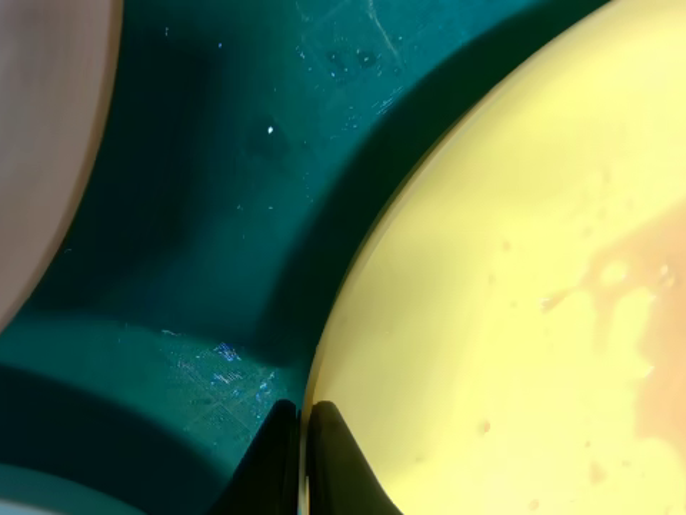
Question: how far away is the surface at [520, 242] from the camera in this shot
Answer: Close to 10.6cm.

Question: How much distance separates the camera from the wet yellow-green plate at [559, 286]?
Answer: The depth is 11.3cm.

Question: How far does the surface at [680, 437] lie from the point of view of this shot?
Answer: Depth: 14.4cm.

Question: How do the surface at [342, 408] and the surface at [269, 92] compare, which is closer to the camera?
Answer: I'd say the surface at [269, 92].

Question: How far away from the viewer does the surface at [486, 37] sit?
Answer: It's 9.2cm away.

